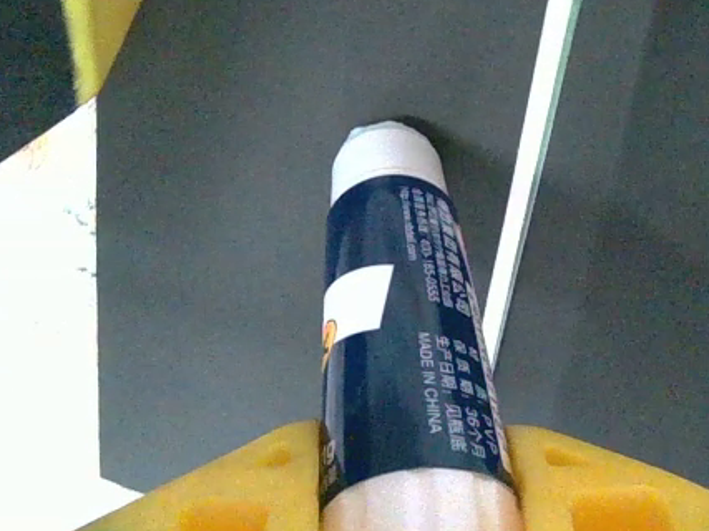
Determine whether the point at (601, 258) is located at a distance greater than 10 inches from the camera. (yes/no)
no
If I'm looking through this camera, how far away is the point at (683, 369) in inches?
5.4 inches
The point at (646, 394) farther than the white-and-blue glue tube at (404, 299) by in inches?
2.0 inches
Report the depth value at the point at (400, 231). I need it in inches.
4.1 inches
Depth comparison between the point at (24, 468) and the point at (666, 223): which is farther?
the point at (24, 468)
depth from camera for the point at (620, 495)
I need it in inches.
2.8 inches
